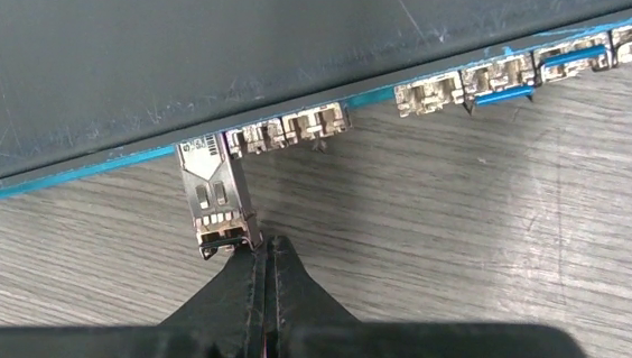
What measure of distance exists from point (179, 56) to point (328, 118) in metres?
0.04

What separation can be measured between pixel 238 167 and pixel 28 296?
0.362ft

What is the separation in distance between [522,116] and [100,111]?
108 mm

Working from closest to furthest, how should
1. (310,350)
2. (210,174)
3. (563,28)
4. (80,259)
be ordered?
1. (310,350)
2. (563,28)
3. (210,174)
4. (80,259)

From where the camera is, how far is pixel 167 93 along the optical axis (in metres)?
0.10

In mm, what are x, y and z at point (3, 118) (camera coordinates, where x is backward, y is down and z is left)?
(-110, -15, 75)

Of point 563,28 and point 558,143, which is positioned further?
point 558,143

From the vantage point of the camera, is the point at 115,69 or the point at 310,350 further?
the point at 115,69

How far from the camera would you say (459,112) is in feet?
0.45

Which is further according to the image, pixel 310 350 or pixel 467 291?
pixel 467 291

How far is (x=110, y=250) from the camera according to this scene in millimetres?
160

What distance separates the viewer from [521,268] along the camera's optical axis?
140 millimetres

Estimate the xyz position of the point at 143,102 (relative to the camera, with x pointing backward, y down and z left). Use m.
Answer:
(-0.104, -0.017, 0.038)

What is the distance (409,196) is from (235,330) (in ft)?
0.26

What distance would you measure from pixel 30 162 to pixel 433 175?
105mm

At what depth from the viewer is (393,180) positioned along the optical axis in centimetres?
14.2

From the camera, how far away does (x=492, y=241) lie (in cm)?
14.0

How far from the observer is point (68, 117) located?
10.8cm

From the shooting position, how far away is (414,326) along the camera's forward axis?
0.04 meters

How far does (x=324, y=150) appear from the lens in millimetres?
144

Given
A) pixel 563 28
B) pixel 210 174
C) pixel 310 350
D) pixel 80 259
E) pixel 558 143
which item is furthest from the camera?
pixel 80 259

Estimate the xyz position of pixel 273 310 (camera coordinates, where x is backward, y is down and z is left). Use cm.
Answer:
(-8.7, 2.4, 0.8)

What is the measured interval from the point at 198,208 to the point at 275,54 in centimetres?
4.2
